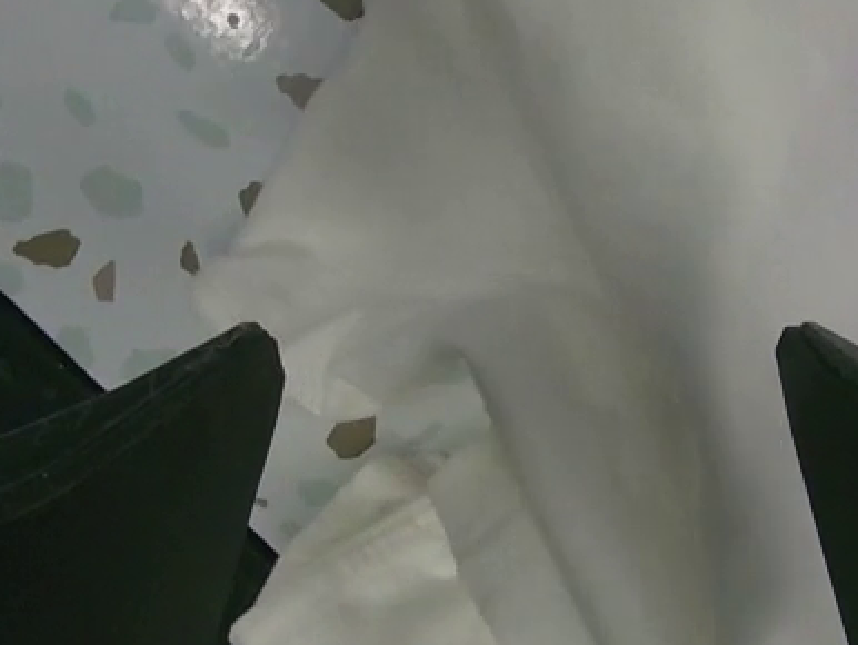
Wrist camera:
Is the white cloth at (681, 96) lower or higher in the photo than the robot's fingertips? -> The white cloth at (681, 96) is higher in the photo.
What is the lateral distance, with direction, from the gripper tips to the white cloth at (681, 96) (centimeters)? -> 3.2 cm right, approximately.
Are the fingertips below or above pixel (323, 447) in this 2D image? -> The fingertips appear above pixel (323, 447) in the 2D image.
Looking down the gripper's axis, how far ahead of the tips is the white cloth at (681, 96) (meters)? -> About 0.059 m.
